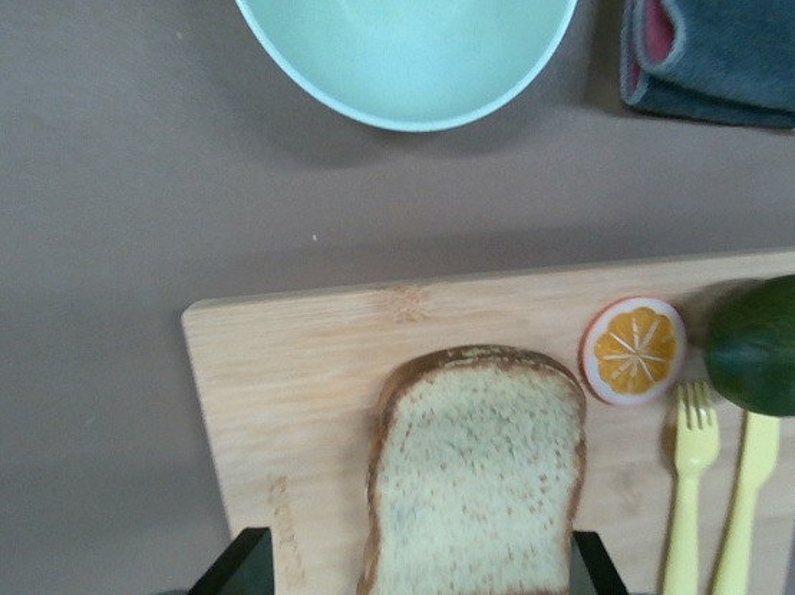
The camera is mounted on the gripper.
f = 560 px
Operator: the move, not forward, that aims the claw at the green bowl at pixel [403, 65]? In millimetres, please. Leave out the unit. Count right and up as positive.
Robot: (-12, +165)
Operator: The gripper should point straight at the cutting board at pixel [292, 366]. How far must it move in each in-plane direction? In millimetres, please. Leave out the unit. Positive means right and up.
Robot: (-66, +40)
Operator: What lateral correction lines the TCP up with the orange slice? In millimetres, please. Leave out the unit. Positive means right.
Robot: +98
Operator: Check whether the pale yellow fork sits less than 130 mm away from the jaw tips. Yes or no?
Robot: No.
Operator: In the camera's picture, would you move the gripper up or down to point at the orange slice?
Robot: up
